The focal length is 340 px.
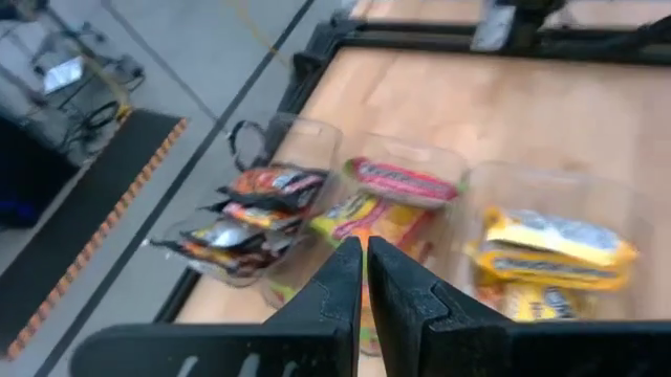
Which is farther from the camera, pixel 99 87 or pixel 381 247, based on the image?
pixel 99 87

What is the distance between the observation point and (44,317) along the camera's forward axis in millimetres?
1664

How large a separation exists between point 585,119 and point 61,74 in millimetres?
3508

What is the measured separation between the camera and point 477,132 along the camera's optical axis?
543 mm

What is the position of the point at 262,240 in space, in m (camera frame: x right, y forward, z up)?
(-0.090, 0.404, -0.057)

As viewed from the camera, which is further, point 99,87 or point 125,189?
point 99,87

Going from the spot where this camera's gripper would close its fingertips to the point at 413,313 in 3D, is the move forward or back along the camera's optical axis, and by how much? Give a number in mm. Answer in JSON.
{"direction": "back", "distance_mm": 47}

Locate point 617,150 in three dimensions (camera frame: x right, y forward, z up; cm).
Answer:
(39.0, 47.0, 5.9)

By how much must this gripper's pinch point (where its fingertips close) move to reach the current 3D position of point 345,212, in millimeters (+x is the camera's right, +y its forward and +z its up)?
(-1, 334, -7)

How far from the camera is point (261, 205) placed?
457 millimetres

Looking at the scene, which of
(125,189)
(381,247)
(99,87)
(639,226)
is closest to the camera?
(381,247)

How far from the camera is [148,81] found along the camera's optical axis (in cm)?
263.5

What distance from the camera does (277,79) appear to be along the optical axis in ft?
7.248

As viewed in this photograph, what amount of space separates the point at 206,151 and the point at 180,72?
3.009 feet

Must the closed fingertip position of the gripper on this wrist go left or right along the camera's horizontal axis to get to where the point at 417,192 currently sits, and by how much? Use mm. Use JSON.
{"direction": "right", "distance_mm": 83}

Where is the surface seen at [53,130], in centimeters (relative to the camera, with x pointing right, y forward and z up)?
(-207.4, 244.7, 45.3)

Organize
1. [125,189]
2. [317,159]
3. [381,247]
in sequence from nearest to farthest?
[381,247] < [317,159] < [125,189]

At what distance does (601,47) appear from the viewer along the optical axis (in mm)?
541

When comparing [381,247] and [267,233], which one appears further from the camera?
[267,233]

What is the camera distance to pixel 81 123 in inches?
96.61

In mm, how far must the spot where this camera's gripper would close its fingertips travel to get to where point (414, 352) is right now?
48

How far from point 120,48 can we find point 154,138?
150.8cm

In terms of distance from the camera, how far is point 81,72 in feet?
8.814

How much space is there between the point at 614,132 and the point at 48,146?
8.747 feet

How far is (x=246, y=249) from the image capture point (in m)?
0.399

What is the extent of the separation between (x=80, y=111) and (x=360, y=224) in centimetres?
299.0

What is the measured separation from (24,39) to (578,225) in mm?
4003
